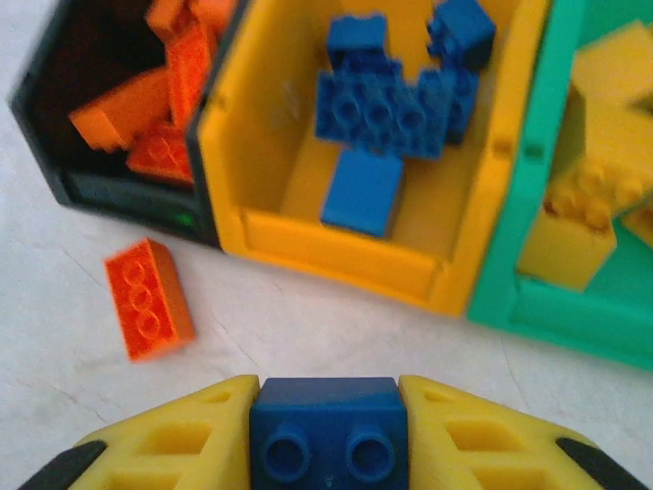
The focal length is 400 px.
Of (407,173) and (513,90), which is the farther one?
(407,173)

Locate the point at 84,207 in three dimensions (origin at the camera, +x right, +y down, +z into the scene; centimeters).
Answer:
(-14.1, -2.3, 23.7)

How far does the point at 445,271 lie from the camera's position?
16.0 centimetres

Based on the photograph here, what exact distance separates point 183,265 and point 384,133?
0.144m

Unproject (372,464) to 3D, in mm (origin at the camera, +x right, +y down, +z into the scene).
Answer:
(10, 41, 75)

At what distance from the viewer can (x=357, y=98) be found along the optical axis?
19.4 cm

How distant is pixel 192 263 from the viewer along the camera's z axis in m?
0.247

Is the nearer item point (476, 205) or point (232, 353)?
point (476, 205)

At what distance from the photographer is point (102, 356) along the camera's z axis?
24.7 centimetres

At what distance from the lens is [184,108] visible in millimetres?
233

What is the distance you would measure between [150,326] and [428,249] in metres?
0.157

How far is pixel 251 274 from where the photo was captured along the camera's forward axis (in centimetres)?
23.5

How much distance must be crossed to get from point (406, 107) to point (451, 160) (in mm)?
49

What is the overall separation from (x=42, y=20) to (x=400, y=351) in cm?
39.4

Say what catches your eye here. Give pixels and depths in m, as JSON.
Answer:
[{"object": "black container", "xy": [122, 189], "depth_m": 0.219}, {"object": "yellow-orange container", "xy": [337, 255], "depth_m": 0.181}, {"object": "dark blue lego", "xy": [329, 439], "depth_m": 0.076}, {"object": "green container", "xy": [531, 163], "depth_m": 0.132}]

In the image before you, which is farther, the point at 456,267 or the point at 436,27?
the point at 436,27

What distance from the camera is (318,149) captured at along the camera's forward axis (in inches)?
9.35

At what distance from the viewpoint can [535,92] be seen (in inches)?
5.41
